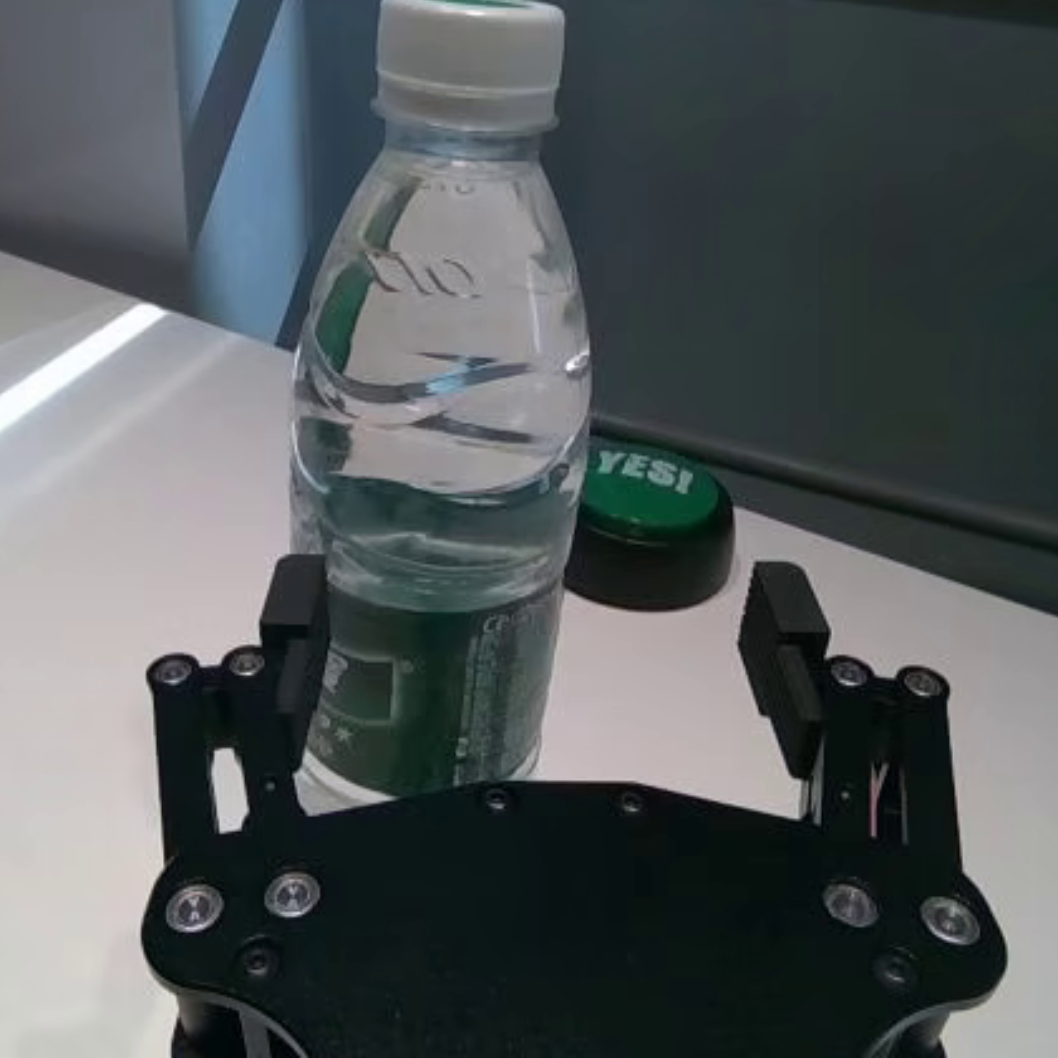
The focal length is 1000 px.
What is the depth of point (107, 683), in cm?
33.6
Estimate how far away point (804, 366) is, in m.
0.951
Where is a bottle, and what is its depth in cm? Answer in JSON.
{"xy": [442, 384], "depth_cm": 17.3}
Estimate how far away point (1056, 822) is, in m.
0.317
